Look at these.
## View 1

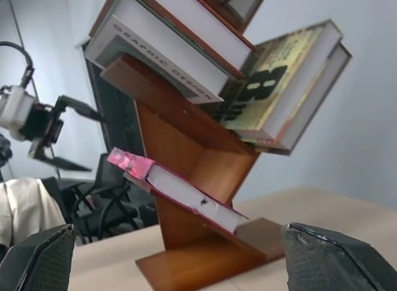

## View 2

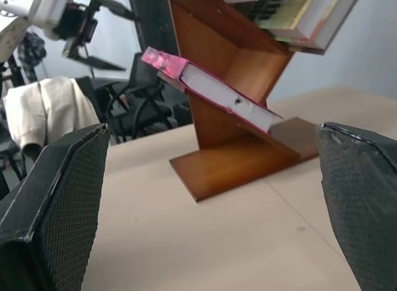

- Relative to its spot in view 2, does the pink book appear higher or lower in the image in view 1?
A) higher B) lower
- B)
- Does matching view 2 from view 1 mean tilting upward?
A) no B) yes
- A)
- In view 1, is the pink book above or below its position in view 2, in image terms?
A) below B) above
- A)
